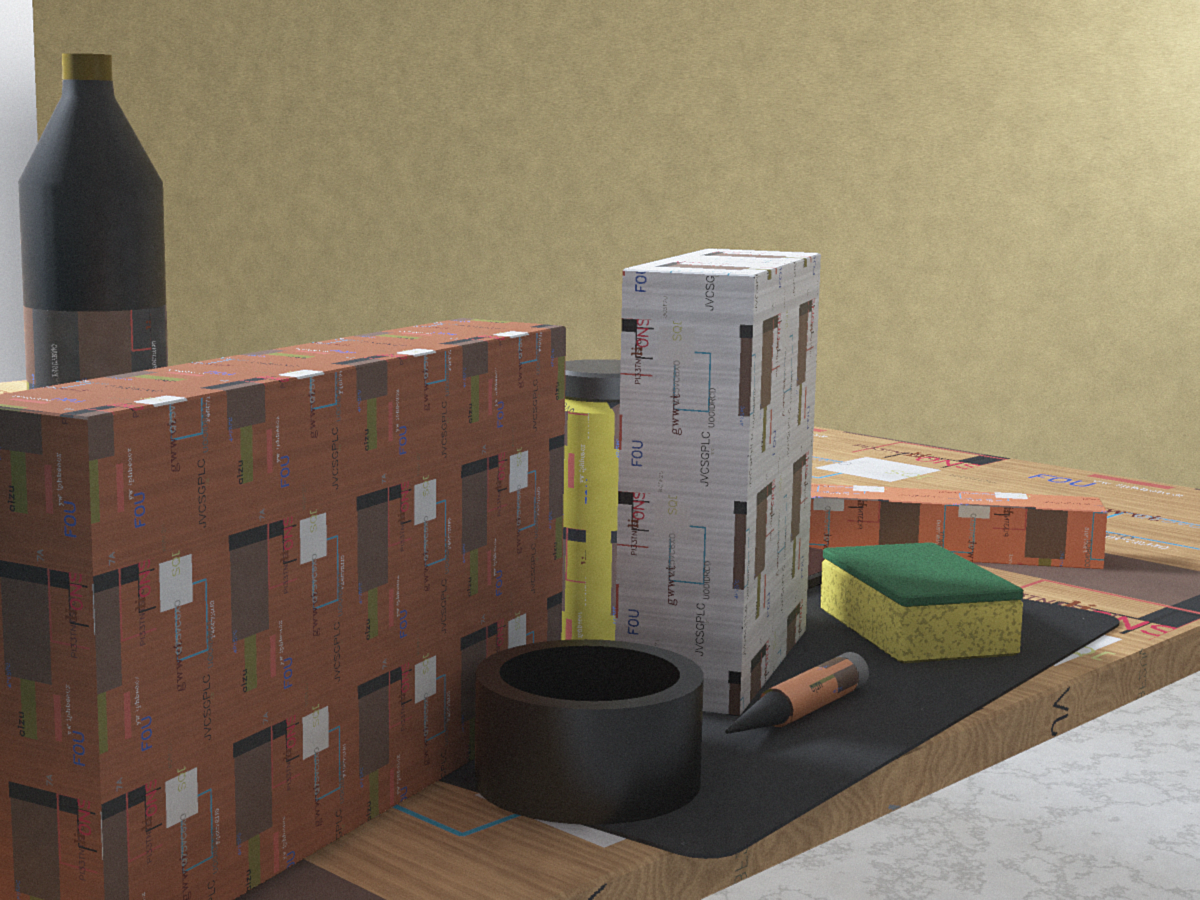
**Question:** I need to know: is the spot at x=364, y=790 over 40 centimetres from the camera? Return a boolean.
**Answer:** True

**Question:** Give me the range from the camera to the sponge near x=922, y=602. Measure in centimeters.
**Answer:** 91.4 centimetres

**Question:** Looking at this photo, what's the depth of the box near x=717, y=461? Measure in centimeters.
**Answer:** 81.4 centimetres

